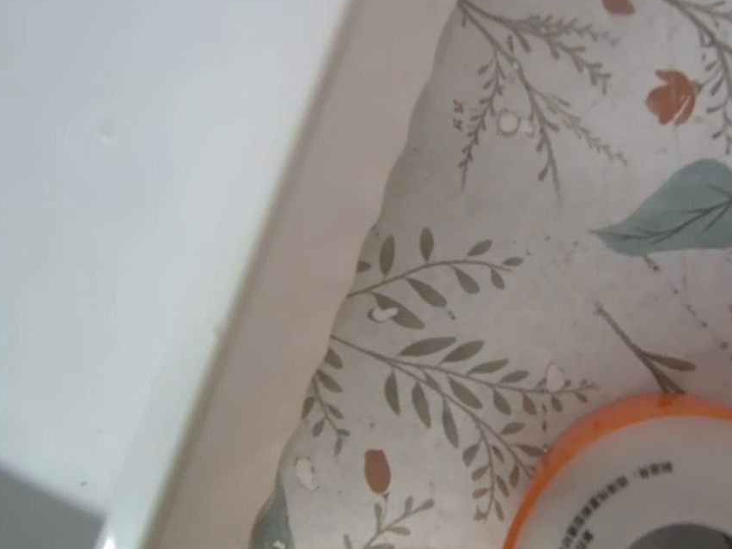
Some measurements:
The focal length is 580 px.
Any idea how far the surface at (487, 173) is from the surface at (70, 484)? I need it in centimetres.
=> About 12.4 centimetres apart.
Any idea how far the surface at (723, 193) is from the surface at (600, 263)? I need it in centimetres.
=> About 3.1 centimetres apart.
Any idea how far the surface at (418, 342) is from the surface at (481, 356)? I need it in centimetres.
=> About 1.5 centimetres apart.
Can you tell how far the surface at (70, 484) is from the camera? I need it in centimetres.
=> About 16.4 centimetres.
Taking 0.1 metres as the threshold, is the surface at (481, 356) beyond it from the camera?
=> Yes.
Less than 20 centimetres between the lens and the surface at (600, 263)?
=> Yes.
